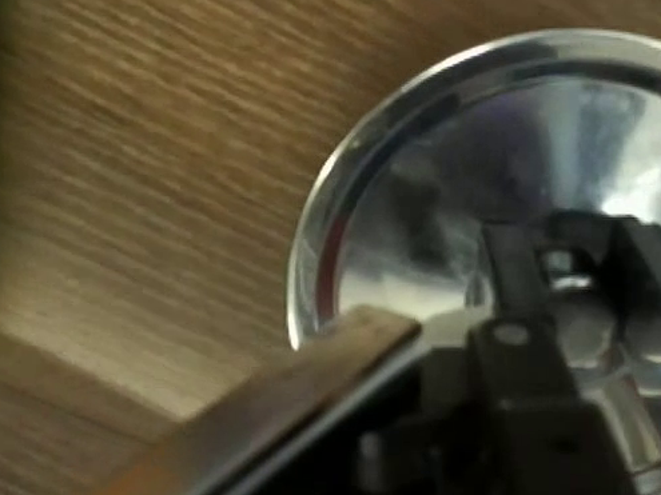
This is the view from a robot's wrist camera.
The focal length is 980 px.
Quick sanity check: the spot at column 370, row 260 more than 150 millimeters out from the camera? yep
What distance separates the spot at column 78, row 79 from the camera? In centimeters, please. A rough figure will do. About 20 centimeters.
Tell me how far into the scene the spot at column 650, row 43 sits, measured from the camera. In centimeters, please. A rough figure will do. That's 17 centimeters.
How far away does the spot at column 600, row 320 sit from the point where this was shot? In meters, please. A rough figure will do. The spot at column 600, row 320 sits about 0.16 meters away.
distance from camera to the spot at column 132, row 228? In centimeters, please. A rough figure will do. 21 centimeters, roughly.
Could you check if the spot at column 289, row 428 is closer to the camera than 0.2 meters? yep
